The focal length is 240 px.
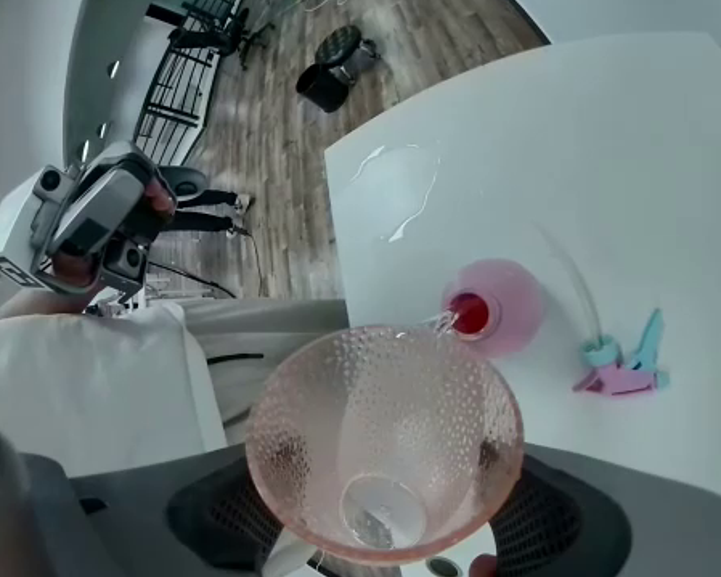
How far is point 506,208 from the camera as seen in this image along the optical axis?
22.7 cm

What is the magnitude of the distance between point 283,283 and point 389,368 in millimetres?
1792

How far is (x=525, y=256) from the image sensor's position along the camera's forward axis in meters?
0.214

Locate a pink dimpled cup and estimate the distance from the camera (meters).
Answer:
(384, 444), 0.074 meters

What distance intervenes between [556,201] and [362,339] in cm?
24.9

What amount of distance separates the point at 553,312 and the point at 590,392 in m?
0.092

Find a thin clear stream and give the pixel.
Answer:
(445, 322)

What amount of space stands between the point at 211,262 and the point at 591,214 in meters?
3.126

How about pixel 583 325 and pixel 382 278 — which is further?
pixel 382 278

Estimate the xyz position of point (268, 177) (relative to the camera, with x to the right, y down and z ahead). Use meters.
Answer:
(-0.753, -0.911, 1.923)

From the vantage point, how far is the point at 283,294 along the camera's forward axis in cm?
176.7

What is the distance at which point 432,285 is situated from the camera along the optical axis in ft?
0.908

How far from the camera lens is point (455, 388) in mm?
65

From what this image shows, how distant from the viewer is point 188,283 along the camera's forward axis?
2.988m

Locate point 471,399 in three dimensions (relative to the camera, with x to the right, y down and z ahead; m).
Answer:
(0.032, 0.032, 0.062)

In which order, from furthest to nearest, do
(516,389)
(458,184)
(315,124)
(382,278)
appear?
(315,124) > (382,278) > (458,184) > (516,389)

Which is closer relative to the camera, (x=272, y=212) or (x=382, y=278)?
(x=382, y=278)

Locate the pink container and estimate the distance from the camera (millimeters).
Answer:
(498,306), 107 millimeters

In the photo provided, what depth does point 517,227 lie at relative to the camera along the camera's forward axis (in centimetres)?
22.0

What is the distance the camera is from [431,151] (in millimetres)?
281
